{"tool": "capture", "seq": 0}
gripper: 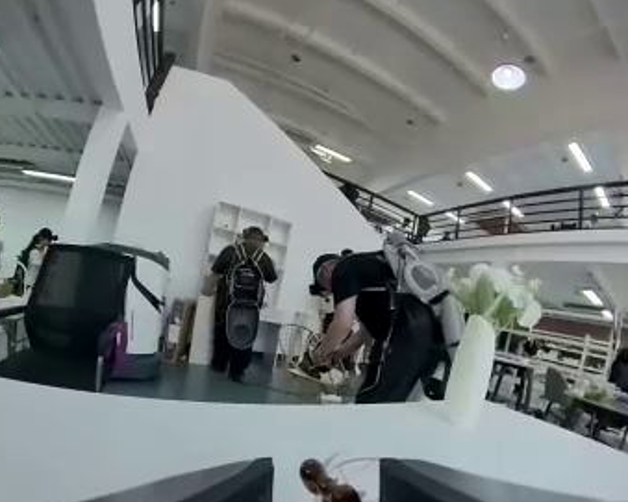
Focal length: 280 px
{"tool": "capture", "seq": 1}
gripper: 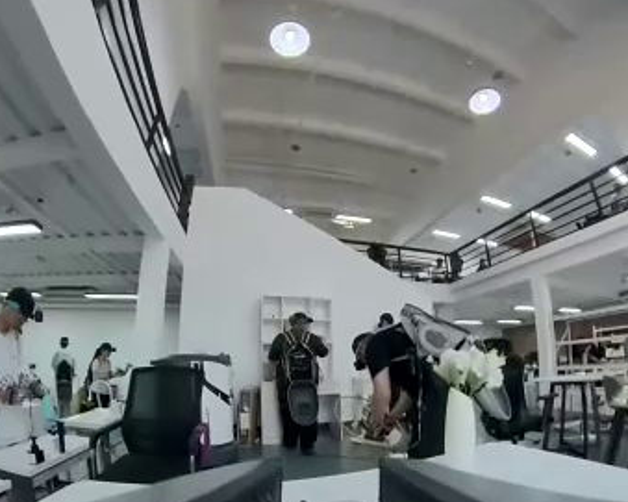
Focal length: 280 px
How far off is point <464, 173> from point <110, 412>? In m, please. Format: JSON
{"estimate_m": 8.72}
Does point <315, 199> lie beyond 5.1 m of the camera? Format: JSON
{"estimate": true}
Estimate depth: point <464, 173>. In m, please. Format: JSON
{"estimate_m": 7.18}
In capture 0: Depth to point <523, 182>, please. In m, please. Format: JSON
{"estimate_m": 7.16}
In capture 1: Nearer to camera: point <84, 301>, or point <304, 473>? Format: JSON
{"estimate": "point <304, 473>"}
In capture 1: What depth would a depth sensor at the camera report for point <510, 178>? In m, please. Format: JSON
{"estimate_m": 6.46}
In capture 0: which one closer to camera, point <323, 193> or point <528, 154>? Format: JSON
{"estimate": "point <323, 193>"}
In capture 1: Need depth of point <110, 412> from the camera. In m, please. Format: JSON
{"estimate_m": 2.08}
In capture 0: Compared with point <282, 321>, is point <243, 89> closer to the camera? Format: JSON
{"estimate": false}
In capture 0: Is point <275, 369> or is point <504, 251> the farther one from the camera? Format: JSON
{"estimate": "point <504, 251>"}
